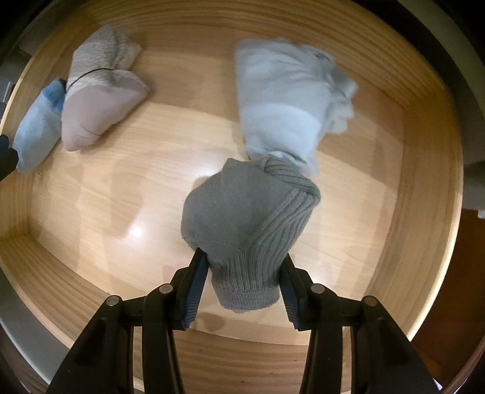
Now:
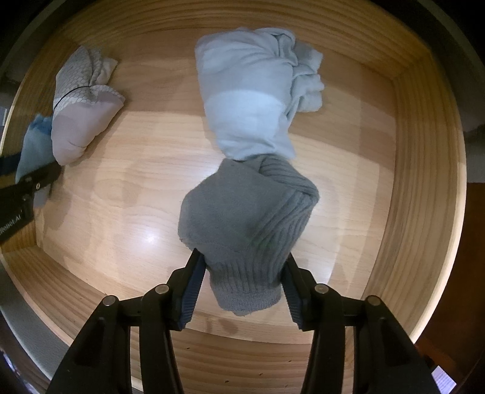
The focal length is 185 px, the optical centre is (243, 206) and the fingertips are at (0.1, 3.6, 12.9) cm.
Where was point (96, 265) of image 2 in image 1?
[97, 262]
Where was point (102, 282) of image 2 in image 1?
[102, 279]
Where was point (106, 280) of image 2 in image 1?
[106, 277]
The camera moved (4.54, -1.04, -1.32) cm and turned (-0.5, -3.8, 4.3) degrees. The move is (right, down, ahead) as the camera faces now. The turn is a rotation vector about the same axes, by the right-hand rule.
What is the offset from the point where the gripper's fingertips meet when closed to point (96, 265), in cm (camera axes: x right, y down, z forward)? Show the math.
Same point in image 1: (97, 262)
Lens distortion: too large to triangulate
Depth by eye ≈ 13.5 cm
Right of the camera ≈ -14.7 cm
Down from the camera ≈ 6.0 cm
Offset = (right, down, depth) - fingertips = (-14.7, 6.0, 13.5) - (0.1, 3.6, 12.9) = (-14.8, 2.4, 0.6) cm
Would the fingertips close on that exact spot? no
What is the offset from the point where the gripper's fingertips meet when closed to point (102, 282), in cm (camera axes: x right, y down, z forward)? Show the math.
Same point in image 1: (102, 279)
Lens distortion: too large to triangulate
Depth by eye ≈ 13.7 cm
Right of the camera ≈ -14.5 cm
Down from the camera ≈ 7.8 cm
Offset = (right, down, depth) - fingertips = (-14.5, 7.8, 13.7) - (0.1, 3.6, 12.9) = (-14.6, 4.2, 0.8) cm
Would the fingertips close on that exact spot? no
